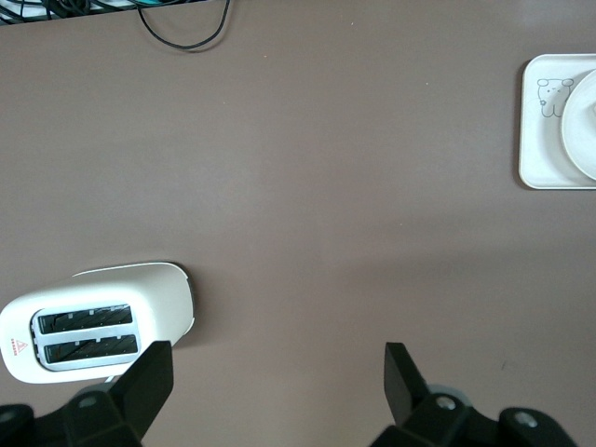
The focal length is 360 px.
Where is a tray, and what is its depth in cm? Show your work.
Pixel: (535, 149)
Opposite edges: (557, 54), (557, 188)
Size in the image = 188 - 54 = 134 px
Real size ~ 22.2 cm
Depth = focal length * real size / size in the image = 360 * 22.2 / 134 = 59.6 cm
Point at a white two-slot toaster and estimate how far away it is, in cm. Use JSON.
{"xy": [93, 321], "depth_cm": 52.0}
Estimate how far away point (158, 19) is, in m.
0.60
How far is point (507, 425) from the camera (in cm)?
9.5
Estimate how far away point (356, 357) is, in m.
0.64
